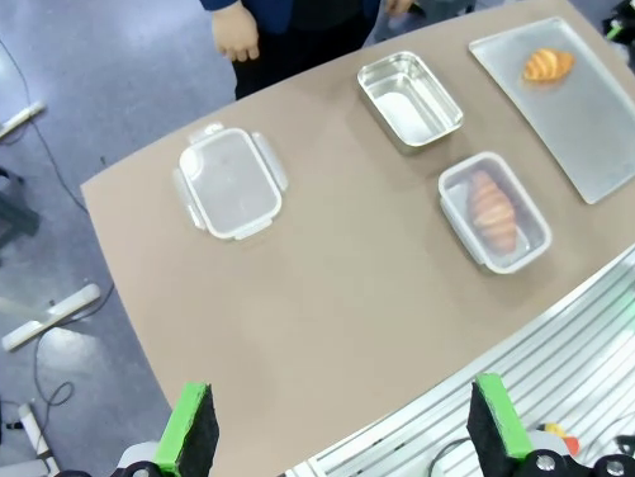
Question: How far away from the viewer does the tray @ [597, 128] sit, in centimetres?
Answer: 81.8 centimetres

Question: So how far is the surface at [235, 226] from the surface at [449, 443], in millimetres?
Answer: 543 millimetres

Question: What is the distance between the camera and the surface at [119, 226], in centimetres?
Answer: 74.7 centimetres

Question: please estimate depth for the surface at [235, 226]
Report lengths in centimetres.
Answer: 74.2 centimetres

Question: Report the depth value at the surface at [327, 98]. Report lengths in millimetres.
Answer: 823 millimetres

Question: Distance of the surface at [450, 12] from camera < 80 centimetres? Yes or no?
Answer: no

